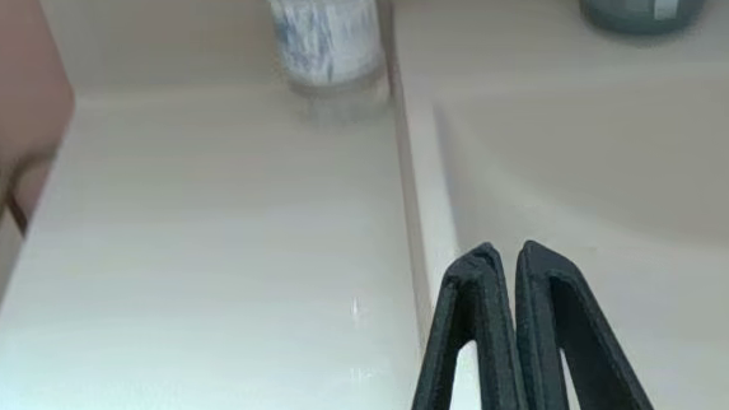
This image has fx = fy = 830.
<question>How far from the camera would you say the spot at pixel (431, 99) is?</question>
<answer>roughly 18.6 in</answer>
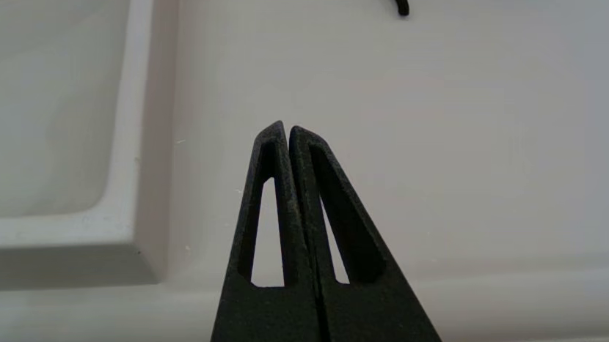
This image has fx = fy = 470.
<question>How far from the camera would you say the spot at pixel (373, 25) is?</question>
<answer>roughly 13.0 in</answer>
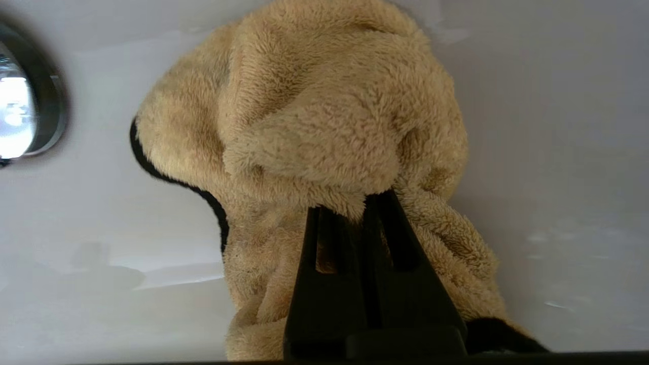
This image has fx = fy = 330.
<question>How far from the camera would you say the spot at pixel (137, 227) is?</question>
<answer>roughly 7.1 in</answer>
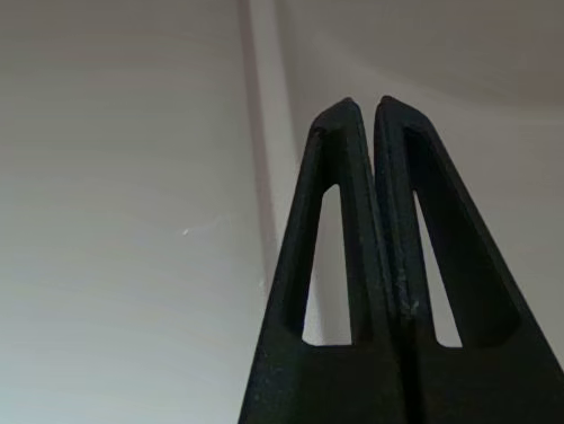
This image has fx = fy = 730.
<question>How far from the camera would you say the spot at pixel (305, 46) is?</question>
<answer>roughly 19.0 in</answer>
